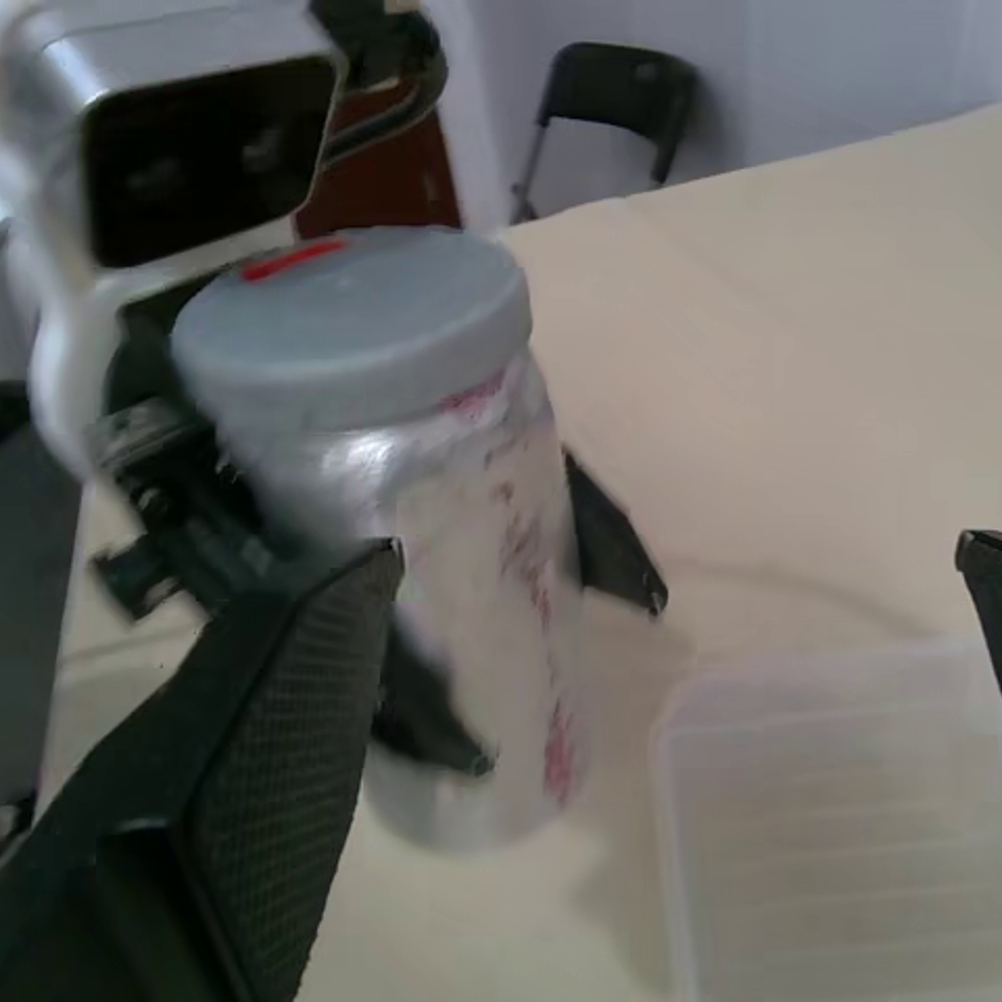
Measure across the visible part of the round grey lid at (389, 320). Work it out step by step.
Real size ≈ 5.1 cm
Edge pixels: (183, 376), (524, 285)
Apparent size = √((524 - 183)² + (376 - 285)²) = 353 px
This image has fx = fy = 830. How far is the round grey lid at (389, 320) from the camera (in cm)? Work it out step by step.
Distance = focal length · real size / apparent size = 830 · 5.1 / 353 = 12.0 cm
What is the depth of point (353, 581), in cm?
8.6
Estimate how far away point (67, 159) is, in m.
0.114
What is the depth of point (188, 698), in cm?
6.3
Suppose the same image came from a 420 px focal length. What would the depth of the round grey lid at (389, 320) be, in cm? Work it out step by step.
Distance = focal length · real size / apparent size = 420 · 5.1 / 353 = 6.1 cm
